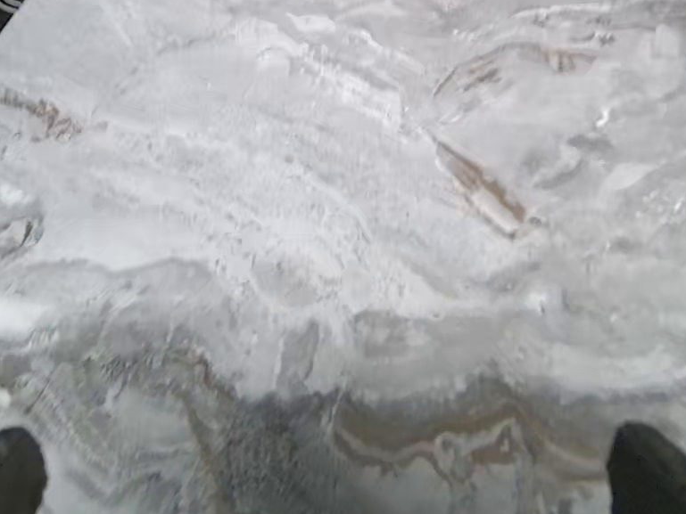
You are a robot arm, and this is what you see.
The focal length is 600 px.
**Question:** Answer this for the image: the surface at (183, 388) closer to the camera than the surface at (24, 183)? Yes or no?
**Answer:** Yes

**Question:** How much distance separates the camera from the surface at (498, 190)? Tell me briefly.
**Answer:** About 8.6 inches.

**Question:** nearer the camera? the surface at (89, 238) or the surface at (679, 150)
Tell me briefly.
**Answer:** That's the surface at (679, 150).

